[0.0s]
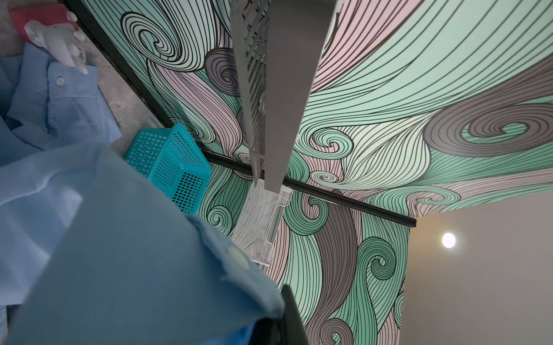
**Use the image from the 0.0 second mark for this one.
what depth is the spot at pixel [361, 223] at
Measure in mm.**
about 821 millimeters

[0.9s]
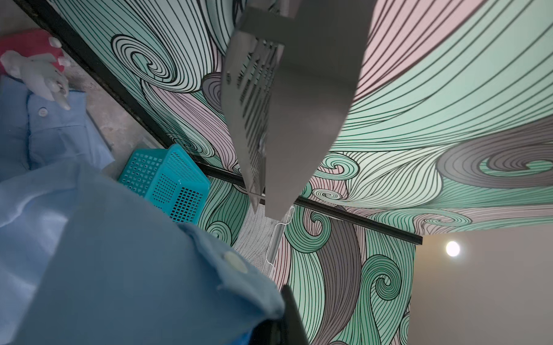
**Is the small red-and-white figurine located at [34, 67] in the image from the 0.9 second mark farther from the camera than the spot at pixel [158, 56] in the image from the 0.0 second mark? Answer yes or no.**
no

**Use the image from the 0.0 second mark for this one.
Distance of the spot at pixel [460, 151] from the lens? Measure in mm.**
about 407 millimeters

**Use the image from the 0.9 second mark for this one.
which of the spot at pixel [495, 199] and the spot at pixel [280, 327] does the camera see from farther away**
the spot at pixel [495, 199]

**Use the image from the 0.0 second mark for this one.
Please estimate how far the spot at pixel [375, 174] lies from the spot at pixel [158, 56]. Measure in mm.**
about 605 millimeters

